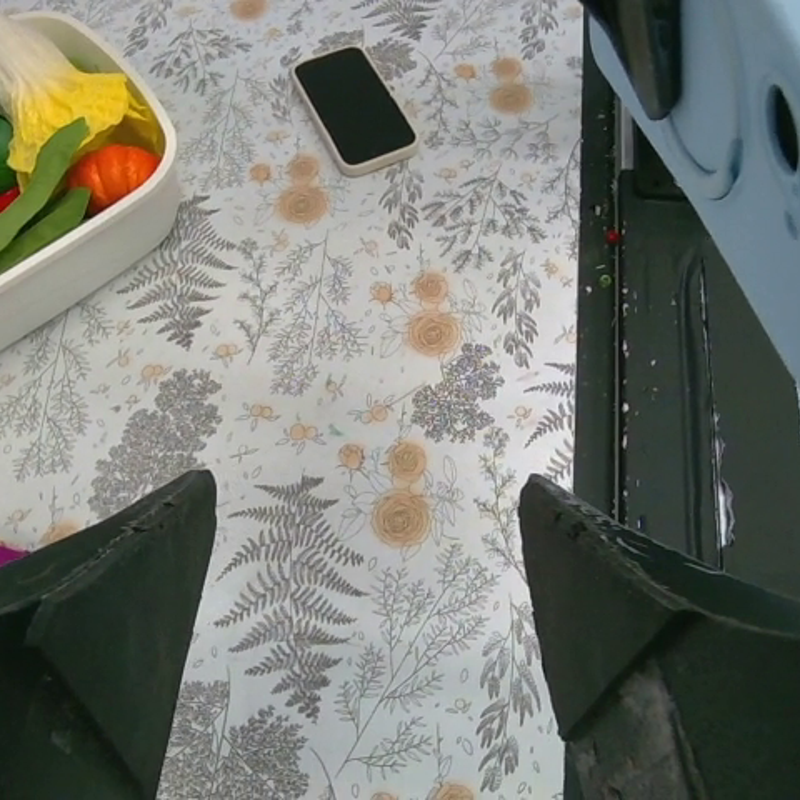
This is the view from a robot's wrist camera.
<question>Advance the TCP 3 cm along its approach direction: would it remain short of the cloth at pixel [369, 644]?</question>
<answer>Yes.</answer>
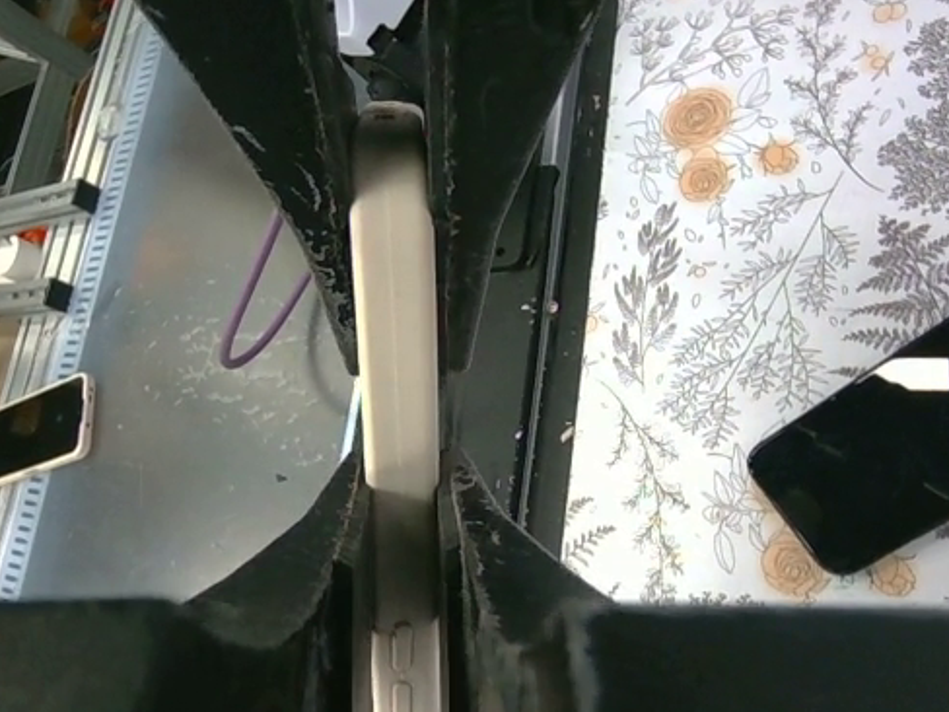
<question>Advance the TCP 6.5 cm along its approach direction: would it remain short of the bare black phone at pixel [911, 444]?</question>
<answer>Yes.</answer>
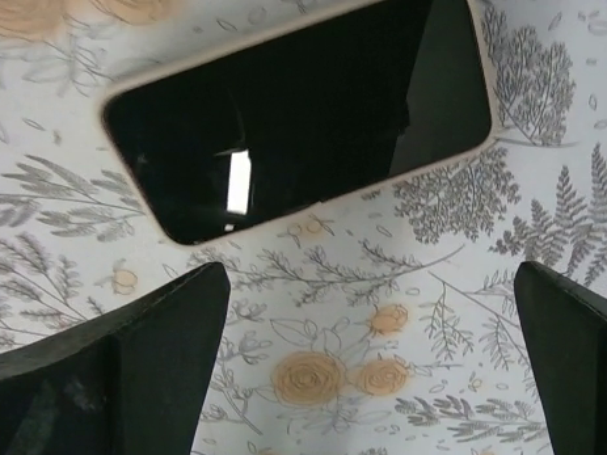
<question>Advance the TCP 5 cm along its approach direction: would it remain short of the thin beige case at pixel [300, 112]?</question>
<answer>Yes.</answer>
